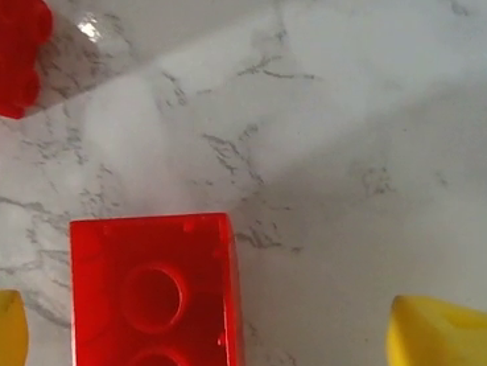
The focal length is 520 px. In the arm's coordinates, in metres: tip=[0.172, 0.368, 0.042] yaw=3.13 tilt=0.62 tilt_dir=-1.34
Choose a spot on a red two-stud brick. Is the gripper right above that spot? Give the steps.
Red two-stud brick: pixel (159, 321)
Going straight down, the gripper lands at: (213, 314)
Offset right in the image: about -0.010 m
Offset up in the image: about -0.001 m
Image right, in the arm's axes = (cos(yaw), sin(yaw)) = (cos(3.13), sin(3.13)) = (-1.000, 0.012)
Image up, in the arm's axes = (-sin(yaw), cos(yaw)) = (-0.012, -1.000)
Move = offset right * image right + offset up * image up = -0.010 * (-1.000, 0.012) + (-0.001) * (-0.012, -1.000) = (0.010, 0.001) m
Goal = tip + move = (0.172, 0.368) + (0.010, 0.001) = (0.182, 0.369) m
Distance to move = sqrt(0.010^2 + 0.001^2) = 0.010 m
Lined up (within 0.02 m)? 0.010 < 0.02, so yes
